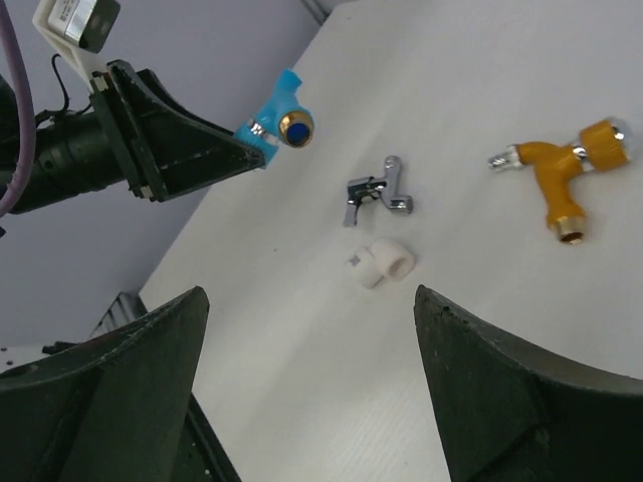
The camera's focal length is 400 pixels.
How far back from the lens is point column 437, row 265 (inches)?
15.0

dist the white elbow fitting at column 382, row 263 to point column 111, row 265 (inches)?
24.4

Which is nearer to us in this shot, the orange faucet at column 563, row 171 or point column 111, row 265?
orange faucet at column 563, row 171

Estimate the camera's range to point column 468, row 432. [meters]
0.097

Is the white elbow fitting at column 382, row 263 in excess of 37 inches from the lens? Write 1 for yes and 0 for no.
0

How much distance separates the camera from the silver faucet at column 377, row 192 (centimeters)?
45.6

